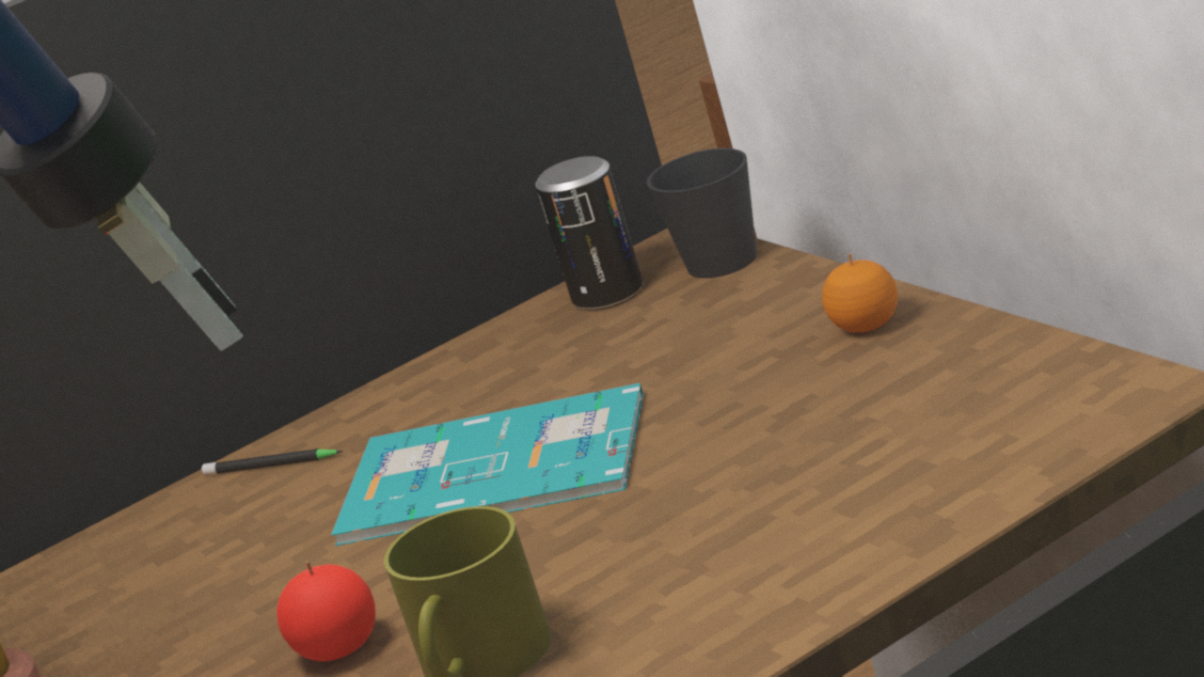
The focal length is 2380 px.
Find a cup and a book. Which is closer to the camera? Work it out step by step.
Cup: at (707, 210), depth ≈ 203.5 cm
Book: at (493, 463), depth ≈ 183.8 cm
Comparison: 183.8 < 203.5
Closer to the camera: book
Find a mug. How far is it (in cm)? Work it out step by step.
Pixel: (472, 601)
Edges: (404, 619), (532, 577)
Span in pixels = √((532 − 404)² + (619 − 577)²) = 135 px
Actual span ≈ 8.8 cm
Depth = focal length × actual span / span in pixels = 2380 × 8.8 / 135 = 155.1 cm
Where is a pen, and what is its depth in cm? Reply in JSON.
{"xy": [267, 461], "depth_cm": 196.5}
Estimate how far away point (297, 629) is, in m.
1.620
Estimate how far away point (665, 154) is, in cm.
484.0
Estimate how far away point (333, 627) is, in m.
1.616
